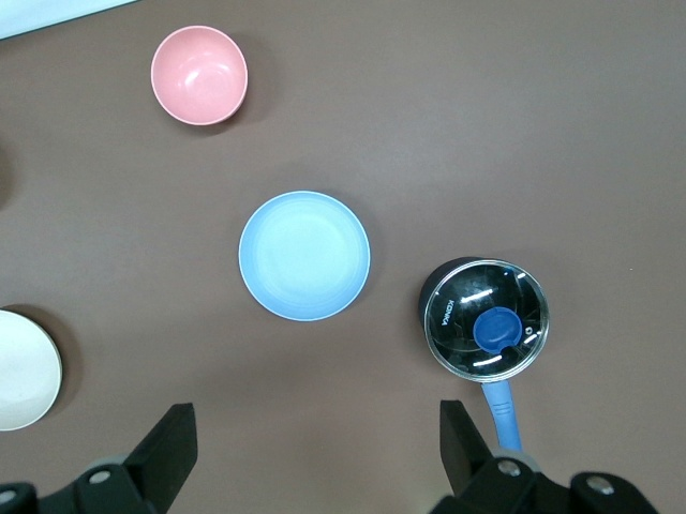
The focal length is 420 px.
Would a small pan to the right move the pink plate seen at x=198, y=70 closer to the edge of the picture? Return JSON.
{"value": "yes"}
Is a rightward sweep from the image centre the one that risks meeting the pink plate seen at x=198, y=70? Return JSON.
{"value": "no"}
